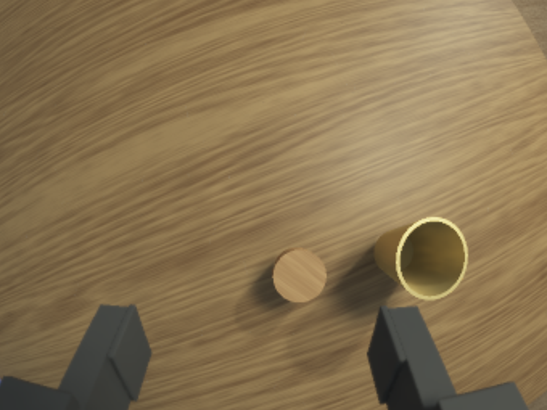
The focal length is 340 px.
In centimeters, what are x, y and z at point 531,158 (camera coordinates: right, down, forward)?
(32.9, -6.0, 34.4)

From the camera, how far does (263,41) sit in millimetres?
352

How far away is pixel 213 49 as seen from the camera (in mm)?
351

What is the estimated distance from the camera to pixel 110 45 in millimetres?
352

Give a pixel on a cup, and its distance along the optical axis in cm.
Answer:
(423, 258), 30.9 cm

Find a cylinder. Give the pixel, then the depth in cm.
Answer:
(298, 275), 29.1 cm

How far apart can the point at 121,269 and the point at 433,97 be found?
0.396 m

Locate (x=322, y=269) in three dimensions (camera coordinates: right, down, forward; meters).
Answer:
(0.043, 0.056, 0.292)

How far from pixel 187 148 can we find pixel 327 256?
181 mm

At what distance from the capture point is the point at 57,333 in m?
0.327

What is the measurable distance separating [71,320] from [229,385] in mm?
195

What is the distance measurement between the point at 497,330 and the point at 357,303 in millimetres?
191

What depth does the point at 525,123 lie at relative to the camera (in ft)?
1.138

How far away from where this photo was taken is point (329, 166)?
342 mm

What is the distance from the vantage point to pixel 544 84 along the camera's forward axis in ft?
1.154

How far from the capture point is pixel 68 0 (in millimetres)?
359
